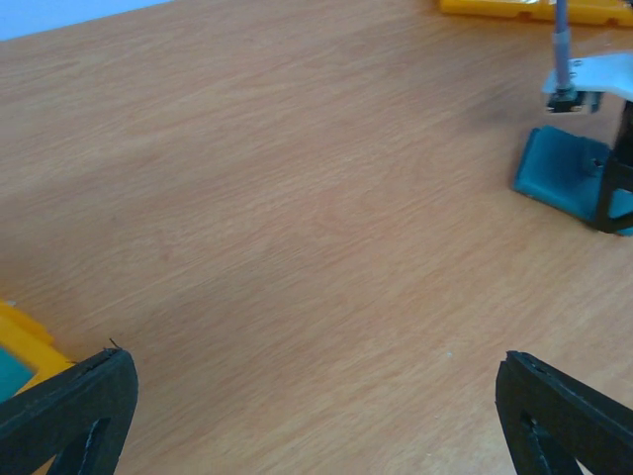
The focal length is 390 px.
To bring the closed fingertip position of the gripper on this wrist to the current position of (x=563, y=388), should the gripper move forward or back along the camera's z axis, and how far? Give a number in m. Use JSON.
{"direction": "back", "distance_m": 0.023}

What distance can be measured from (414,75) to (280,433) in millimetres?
380

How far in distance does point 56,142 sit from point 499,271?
40.2cm

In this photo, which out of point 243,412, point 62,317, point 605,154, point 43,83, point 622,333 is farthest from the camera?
point 43,83

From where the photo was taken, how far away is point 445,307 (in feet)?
0.972

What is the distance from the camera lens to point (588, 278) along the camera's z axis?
12.53 inches

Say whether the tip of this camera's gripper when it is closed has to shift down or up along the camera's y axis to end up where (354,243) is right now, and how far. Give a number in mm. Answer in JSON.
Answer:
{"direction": "up", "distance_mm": 26}

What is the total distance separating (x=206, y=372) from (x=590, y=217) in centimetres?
34.4

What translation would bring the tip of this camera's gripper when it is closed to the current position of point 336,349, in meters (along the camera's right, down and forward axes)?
(0.016, 0.048, 0.179)

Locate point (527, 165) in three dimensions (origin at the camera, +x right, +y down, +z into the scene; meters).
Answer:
(0.199, -0.064, 0.358)

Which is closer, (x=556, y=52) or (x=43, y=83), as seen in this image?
(x=556, y=52)

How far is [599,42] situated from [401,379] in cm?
51.3

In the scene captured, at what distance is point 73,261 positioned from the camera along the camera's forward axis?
0.291 metres

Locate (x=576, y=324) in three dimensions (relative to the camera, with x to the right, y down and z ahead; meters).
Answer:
(0.204, 0.069, 0.297)

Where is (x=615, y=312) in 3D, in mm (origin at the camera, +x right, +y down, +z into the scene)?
(240, 62, 305)

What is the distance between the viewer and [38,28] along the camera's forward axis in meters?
0.418

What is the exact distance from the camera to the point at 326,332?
279 mm

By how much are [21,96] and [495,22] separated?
55.1 cm

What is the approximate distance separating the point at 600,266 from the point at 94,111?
1.569ft

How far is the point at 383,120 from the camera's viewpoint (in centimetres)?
39.1

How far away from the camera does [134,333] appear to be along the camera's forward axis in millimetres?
268

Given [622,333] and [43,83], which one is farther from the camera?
[43,83]

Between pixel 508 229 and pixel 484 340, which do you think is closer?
pixel 484 340

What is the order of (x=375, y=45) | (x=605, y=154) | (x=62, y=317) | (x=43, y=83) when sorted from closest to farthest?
(x=62, y=317)
(x=605, y=154)
(x=43, y=83)
(x=375, y=45)

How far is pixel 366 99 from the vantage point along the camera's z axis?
0.405 meters

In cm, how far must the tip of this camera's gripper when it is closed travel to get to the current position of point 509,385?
4.5

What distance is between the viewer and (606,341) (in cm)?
29.2
